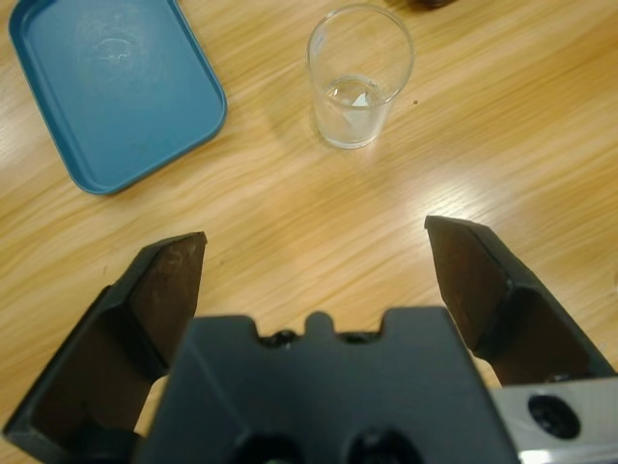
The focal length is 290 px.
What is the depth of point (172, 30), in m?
0.28
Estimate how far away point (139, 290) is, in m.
0.08
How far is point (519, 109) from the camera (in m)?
0.27
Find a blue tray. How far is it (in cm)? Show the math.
Position in the image: (114, 86)
Endpoints: (39, 109), (194, 36)
Size in pixels = √((194 − 39)² + (109 − 36)²) = 171 px
Actual size ≈ 17.8 cm
Distance = focal length × actual size / size in pixels = 290 × 17.8 / 171 = 30.2 cm
